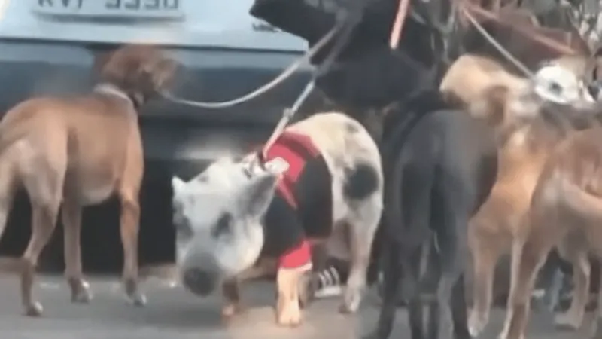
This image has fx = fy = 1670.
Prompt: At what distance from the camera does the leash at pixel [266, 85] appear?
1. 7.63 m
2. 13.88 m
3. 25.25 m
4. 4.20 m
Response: 4

